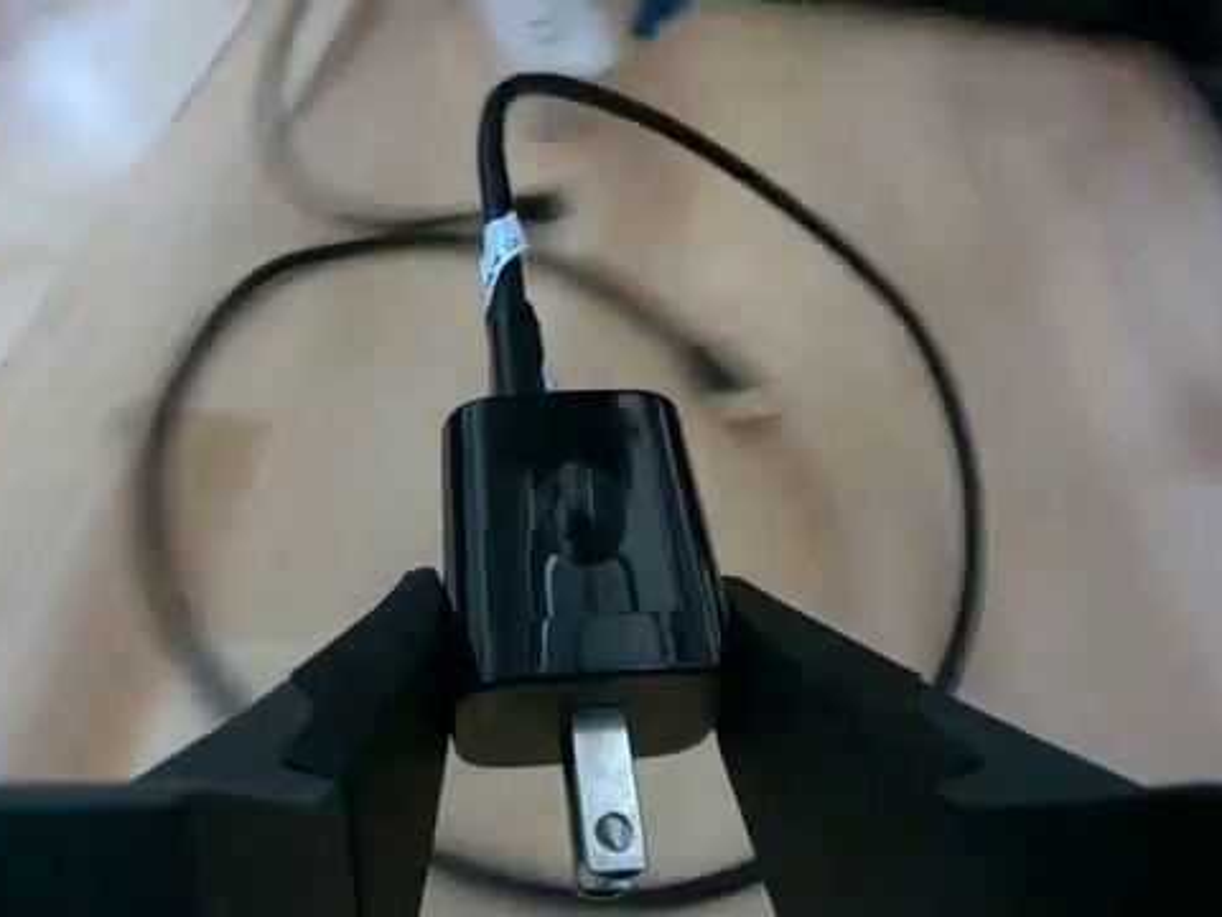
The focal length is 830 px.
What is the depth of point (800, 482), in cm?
26.2
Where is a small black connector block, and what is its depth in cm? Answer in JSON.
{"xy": [584, 584], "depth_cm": 9.1}
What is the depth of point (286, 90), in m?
0.377
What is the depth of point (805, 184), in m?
0.362
